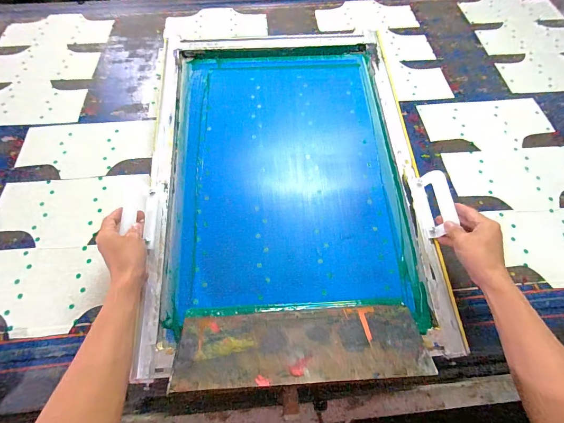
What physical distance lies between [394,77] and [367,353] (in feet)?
2.465

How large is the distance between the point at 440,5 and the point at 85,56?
3.867ft

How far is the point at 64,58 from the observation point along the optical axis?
898mm

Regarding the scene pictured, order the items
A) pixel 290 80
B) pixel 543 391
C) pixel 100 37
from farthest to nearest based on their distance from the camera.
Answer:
pixel 100 37, pixel 290 80, pixel 543 391

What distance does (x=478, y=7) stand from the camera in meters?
1.027

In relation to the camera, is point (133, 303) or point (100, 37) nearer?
point (133, 303)

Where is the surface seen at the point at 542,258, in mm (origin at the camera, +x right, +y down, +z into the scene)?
(514, 93, 590)

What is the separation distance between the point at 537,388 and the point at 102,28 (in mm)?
1372

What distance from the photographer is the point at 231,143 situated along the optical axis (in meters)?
0.647

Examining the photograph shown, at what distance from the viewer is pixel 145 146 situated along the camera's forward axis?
731 millimetres

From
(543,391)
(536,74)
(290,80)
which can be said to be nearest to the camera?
(543,391)

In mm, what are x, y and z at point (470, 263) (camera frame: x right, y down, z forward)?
(284, 79, 450)

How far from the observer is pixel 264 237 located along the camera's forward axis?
0.563 metres

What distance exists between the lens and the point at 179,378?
41.6cm

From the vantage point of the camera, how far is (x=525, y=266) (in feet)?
1.906

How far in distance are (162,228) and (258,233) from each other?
0.174 m

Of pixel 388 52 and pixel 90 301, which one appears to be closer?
pixel 90 301

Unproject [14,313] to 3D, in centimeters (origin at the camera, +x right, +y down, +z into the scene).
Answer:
(-47.9, 18.3, 53.5)

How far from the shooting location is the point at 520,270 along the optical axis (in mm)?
582

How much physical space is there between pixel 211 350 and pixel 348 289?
0.246 meters

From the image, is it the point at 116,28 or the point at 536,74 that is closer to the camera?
the point at 536,74

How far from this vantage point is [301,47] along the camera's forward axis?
30.55 inches

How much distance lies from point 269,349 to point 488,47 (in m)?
1.077
